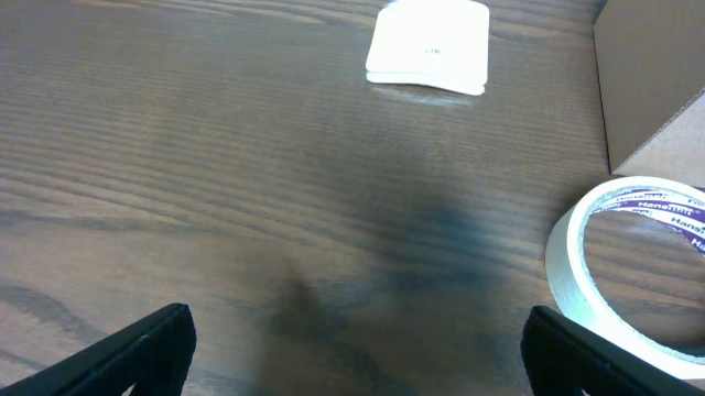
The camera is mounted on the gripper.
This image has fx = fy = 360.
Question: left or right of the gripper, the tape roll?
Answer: That's right.

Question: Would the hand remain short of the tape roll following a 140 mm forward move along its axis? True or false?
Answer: False

